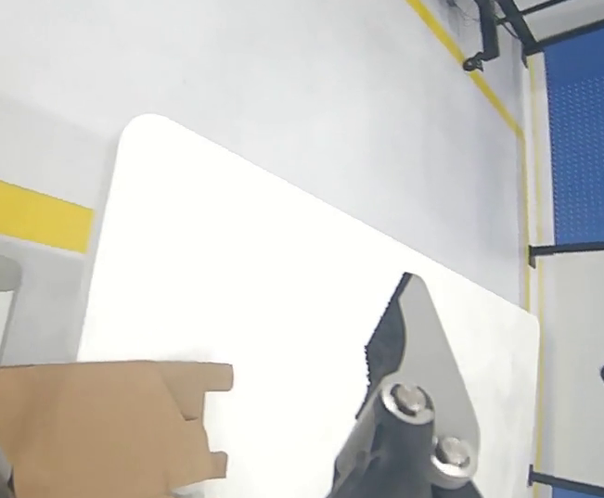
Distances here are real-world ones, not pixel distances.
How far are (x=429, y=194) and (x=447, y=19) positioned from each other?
1.063 meters

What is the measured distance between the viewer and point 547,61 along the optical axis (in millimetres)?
3829

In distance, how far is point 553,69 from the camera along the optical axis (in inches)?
149.33

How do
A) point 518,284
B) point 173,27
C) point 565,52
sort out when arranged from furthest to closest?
point 565,52 > point 518,284 > point 173,27

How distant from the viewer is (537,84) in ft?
12.575

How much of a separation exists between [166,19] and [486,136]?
2341 mm

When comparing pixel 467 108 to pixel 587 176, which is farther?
pixel 587 176

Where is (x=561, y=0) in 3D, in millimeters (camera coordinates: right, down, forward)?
(1682, -1630, 3361)

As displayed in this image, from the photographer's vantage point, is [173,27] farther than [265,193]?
Yes

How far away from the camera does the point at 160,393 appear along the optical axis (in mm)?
263

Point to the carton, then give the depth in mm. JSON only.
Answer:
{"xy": [87, 435], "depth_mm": 226}

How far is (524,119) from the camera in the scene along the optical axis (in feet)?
12.167

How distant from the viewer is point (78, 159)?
85.4 cm

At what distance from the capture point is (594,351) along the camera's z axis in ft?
10.425

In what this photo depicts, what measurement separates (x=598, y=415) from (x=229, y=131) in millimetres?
2969

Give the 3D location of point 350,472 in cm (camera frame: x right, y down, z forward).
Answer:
(0.8, 3.8, 8.0)

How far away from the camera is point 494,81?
10.507 ft

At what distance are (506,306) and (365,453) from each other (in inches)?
33.70
